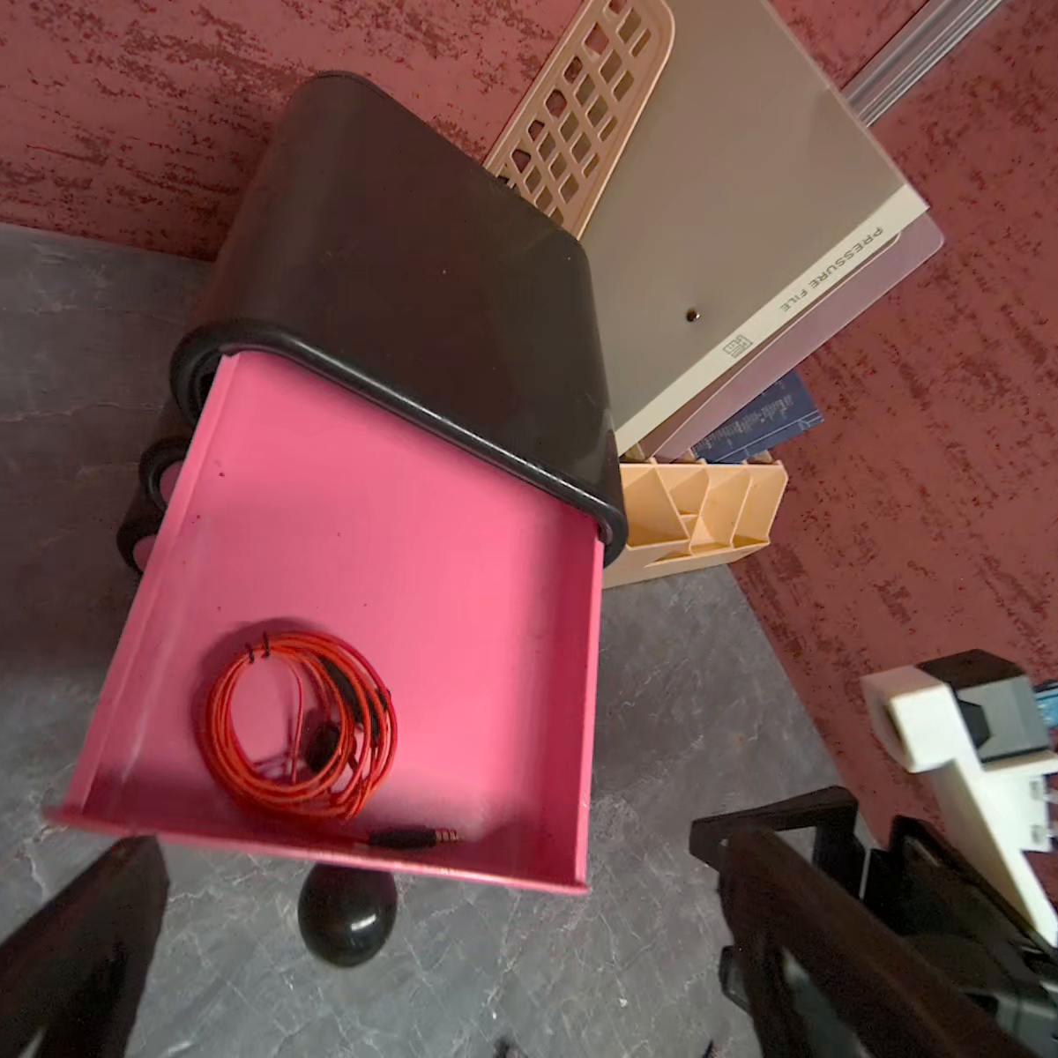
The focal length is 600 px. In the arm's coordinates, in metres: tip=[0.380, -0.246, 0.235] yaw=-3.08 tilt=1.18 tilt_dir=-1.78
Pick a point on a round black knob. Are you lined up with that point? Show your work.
Round black knob: at (346, 916)
Going straight down, the gripper lands at: (153, 939)
Offset right in the image ≈ 0.028 m
Offset up in the image ≈ 0.000 m
Image right, in the arm's axes = (cos(yaw), sin(yaw)) = (cos(-3.08), sin(-3.08)) = (-0.998, -0.062)
Image up, in the arm's axes = (-sin(yaw), cos(yaw)) = (0.062, -0.998)
Move = offset right * image right + offset up * image up = 0.028 * (-0.998, -0.062) + 0.000 * (0.062, -0.998) = (-0.028, -0.002) m
New position = tip + move = (0.380, -0.246) + (-0.028, -0.002) = (0.352, -0.248) m
Distance to move = sqrt((-0.028)^2 + (-0.002)^2) = 0.028 m
Lined up (within 0.02 m)? 0.028 >= 0.02, so no
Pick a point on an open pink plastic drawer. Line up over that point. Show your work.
Open pink plastic drawer: at (409, 514)
Going straight down, the gripper lands at: (153, 939)
Offset right in the image ≈ 0.038 m
Offset up in the image ≈ 0.137 m
Image right, in the arm's axes = (cos(yaw), sin(yaw)) = (cos(-3.08), sin(-3.08)) = (-0.998, -0.062)
Image up, in the arm's axes = (-sin(yaw), cos(yaw)) = (0.062, -0.998)
Move = offset right * image right + offset up * image up = 0.038 * (-0.998, -0.062) + 0.137 * (0.062, -0.998) = (-0.029, -0.139) m
New position = tip + move = (0.380, -0.246) + (-0.029, -0.139) = (0.351, -0.385) m
Distance to move = sqrt((-0.029)^2 + (-0.139)^2) = 0.142 m
Lined up before moving (within 0.02 m)? 0.142 >= 0.02, so no
